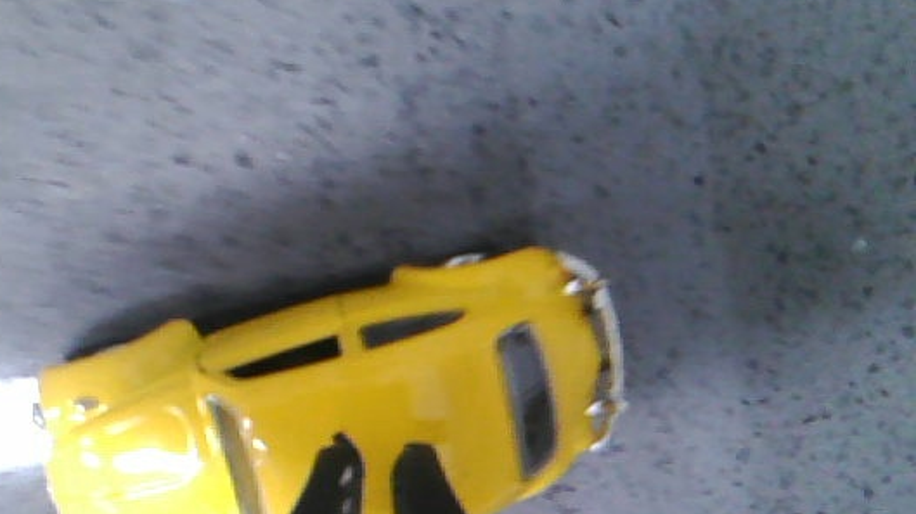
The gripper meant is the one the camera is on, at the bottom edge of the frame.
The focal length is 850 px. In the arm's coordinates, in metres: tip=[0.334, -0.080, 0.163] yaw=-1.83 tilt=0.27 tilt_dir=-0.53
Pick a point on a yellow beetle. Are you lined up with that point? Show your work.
Yellow beetle: at (186, 435)
Spot straight below the gripper: (349, 406)
Gap right in the picture ≈ -0.028 m
Gap up in the picture ≈ 0.006 m, after correcting for the viewing angle (in raw pixels, the point is below the landing spot)
Picture right, in the arm's axes = (cos(yaw), sin(yaw)) = (cos(-1.83), sin(-1.83)) = (-0.256, -0.967)
Picture up, in the arm's axes = (-sin(yaw), cos(yaw)) = (0.967, -0.256)
Move = gap right × picture right + gap up × picture up = -0.028 × (-0.256, -0.967) + 0.006 × (0.967, -0.256) = (0.013, 0.026) m
New position = tip + move = (0.334, -0.080) + (0.013, 0.026) = (0.347, -0.054) m
Distance to move = √(0.013² + 0.026²) = 0.029 m
Lined up (within 0.02 m)? 0.029 ≥ 0.02, so no
